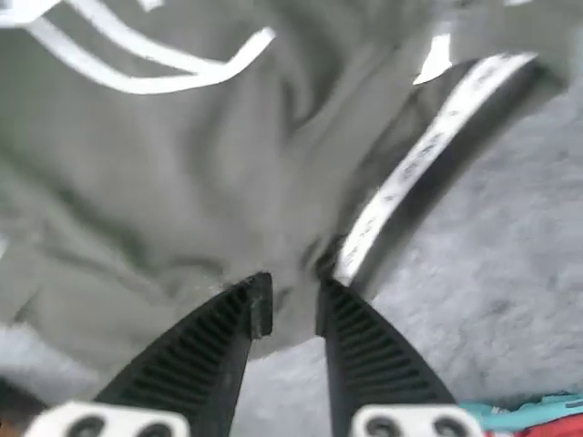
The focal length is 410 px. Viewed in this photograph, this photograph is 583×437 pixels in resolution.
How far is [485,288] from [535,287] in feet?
0.08

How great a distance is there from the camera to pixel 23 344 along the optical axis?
0.24m

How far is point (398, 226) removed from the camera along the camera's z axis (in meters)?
0.19

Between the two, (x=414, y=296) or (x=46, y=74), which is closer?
(x=46, y=74)

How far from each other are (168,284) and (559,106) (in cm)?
18.5

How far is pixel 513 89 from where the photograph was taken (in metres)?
0.16

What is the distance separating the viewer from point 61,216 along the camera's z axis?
0.19 metres

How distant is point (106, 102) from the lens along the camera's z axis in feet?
0.55

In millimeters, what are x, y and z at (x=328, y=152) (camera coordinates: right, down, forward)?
(11, -27, 165)

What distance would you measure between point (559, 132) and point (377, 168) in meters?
0.07

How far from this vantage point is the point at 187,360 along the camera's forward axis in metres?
0.09

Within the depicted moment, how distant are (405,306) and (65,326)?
184 millimetres

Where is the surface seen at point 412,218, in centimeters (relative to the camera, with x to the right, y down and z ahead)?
(5.1, 0.0, 18.7)

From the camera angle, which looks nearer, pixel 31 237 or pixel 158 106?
pixel 158 106

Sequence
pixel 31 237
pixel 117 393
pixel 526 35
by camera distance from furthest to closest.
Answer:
pixel 31 237 → pixel 526 35 → pixel 117 393

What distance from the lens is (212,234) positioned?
0.604 ft

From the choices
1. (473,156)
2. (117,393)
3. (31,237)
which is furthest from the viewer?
(31,237)

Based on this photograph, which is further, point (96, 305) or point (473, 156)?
point (96, 305)

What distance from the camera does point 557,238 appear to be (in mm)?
190

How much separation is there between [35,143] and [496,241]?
0.689 ft

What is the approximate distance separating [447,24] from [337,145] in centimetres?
5.8

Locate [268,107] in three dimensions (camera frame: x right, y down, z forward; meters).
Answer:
(-0.013, -0.044, 0.164)

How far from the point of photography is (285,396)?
0.25 metres
